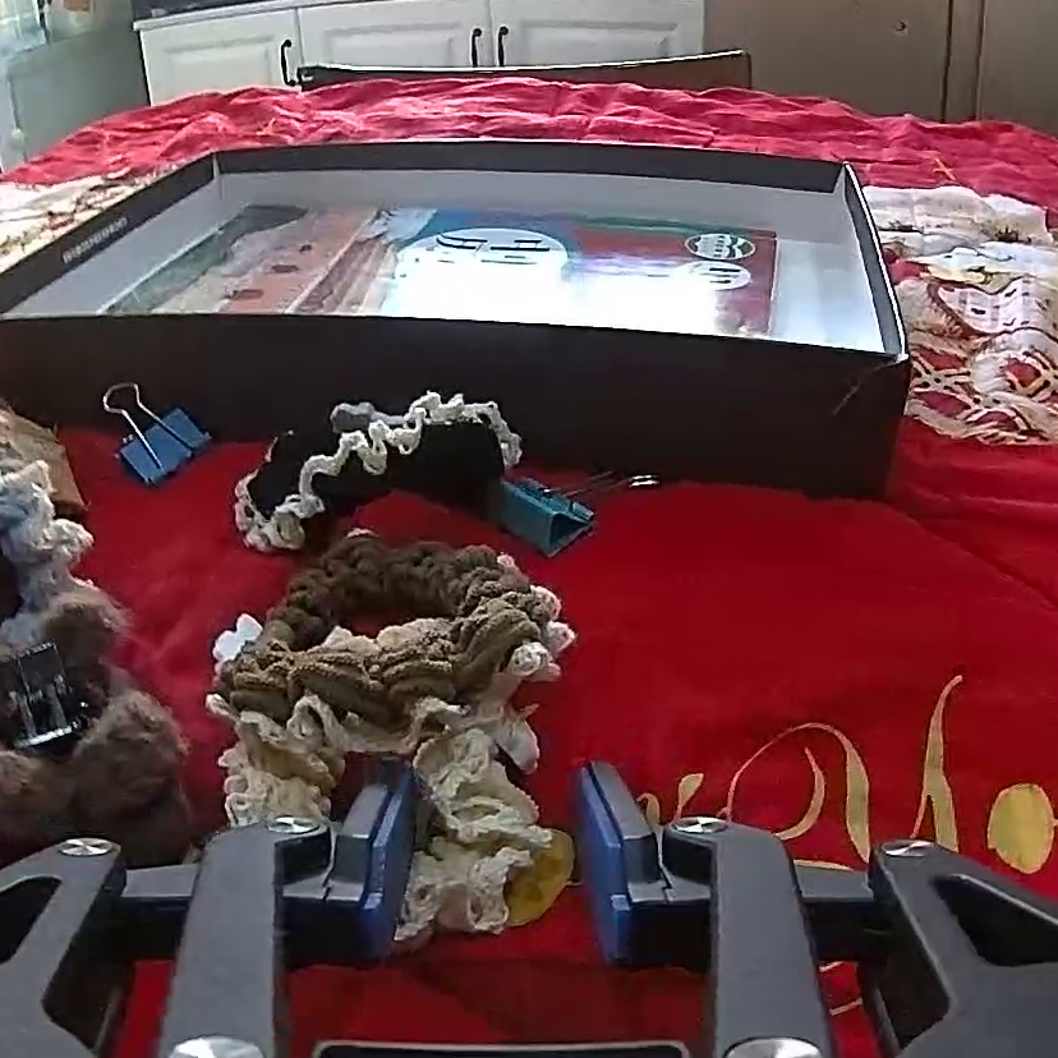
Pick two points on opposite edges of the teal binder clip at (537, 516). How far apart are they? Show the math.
True size ≈ 2.7 cm
Edge pixels: (487, 493), (583, 537)
Size in pixels = √((583 - 487)² + (537 - 493)²) = 106 px
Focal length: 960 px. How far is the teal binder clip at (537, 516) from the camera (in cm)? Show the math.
Distance = focal length · true size / size in pixels = 960 · 2.7 / 106 = 24.5 cm
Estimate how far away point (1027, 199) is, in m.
0.457
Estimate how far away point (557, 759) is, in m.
0.178
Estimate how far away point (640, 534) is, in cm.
23.4
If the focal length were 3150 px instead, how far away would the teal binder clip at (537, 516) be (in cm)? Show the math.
Distance = focal length · true size / size in pixels = 3150 · 2.7 / 106 = 80.2 cm
